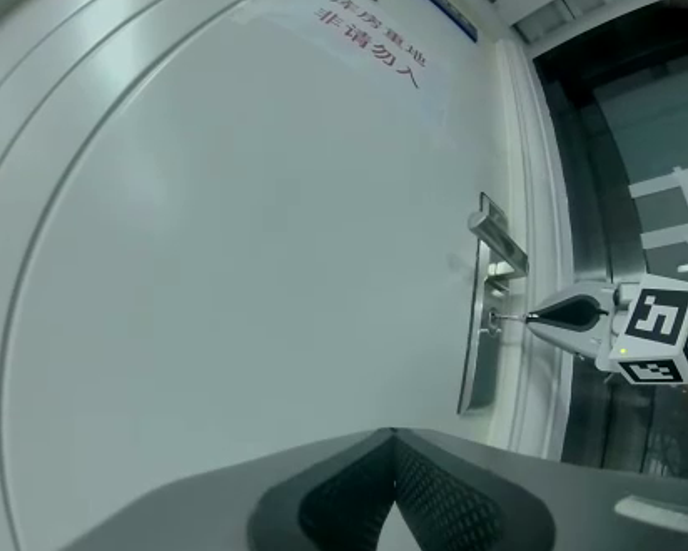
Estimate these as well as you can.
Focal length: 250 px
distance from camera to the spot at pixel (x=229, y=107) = 0.213 m
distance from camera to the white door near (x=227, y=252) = 0.194 m
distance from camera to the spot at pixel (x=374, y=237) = 0.254 m
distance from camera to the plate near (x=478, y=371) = 0.275 m
